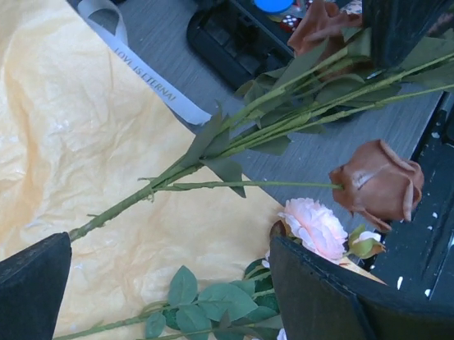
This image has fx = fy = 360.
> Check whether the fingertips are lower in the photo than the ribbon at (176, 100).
yes
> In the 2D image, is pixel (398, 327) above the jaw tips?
no
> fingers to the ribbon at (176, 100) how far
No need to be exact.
33 cm
